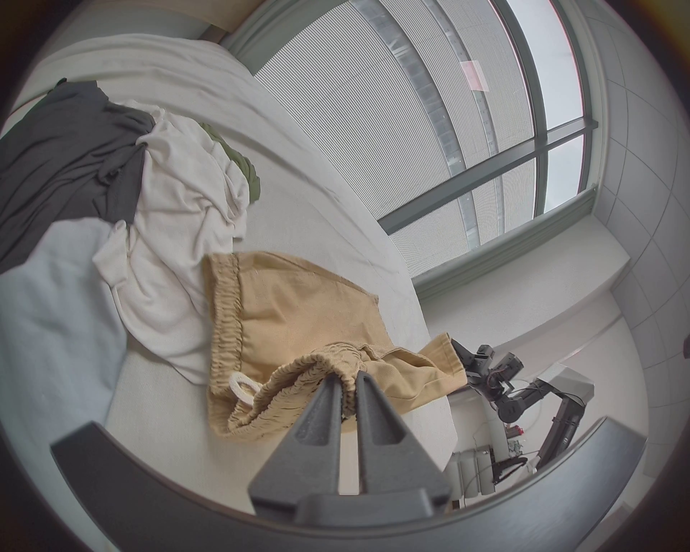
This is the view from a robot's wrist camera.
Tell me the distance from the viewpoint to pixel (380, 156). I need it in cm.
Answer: Maybe 106.3 centimeters.
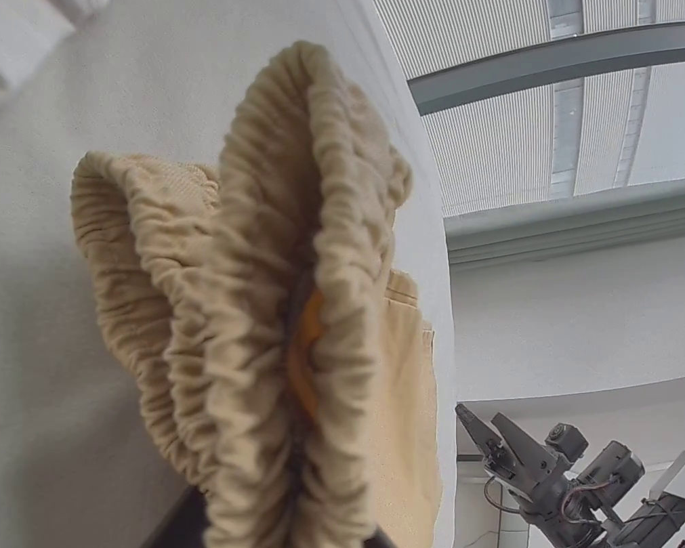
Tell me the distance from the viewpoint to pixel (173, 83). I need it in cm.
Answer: Maybe 11.5 centimeters.
